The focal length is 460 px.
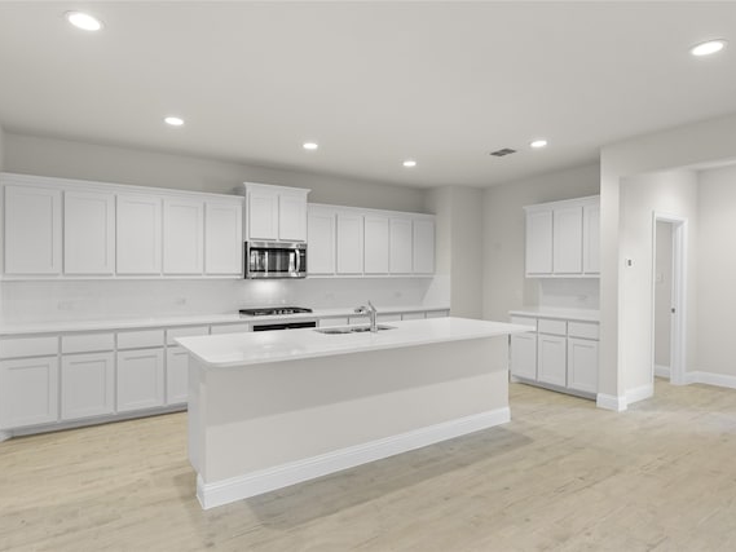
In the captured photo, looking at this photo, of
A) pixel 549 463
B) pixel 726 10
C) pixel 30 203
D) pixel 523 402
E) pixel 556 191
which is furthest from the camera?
pixel 556 191

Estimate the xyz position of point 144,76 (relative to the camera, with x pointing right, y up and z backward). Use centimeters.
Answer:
(-151, 135, -314)

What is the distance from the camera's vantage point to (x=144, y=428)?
165 inches

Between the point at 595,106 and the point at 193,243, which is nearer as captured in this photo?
the point at 595,106

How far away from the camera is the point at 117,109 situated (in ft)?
12.3

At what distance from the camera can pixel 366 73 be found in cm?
308

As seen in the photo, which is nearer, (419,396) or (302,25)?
(302,25)

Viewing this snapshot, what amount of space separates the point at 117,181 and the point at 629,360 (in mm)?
5747

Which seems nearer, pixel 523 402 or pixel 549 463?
pixel 549 463

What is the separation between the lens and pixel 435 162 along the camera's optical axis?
217 inches

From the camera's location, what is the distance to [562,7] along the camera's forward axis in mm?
2306

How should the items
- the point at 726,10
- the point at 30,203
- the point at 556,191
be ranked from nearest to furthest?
the point at 726,10 < the point at 30,203 < the point at 556,191

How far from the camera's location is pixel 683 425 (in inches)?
167

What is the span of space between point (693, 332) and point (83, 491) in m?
6.72

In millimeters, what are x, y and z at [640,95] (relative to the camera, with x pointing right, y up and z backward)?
(2019, 1340, -3436)

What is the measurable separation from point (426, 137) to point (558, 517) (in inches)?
133

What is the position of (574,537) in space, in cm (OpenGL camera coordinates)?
(110, -138, -246)

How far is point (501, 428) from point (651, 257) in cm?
266

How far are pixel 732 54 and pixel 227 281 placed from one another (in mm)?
4944

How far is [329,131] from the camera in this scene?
14.2 feet

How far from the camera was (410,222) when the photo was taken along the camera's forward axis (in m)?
6.75

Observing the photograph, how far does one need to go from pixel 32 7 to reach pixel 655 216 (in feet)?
18.8

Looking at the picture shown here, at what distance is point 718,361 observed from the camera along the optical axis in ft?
18.9
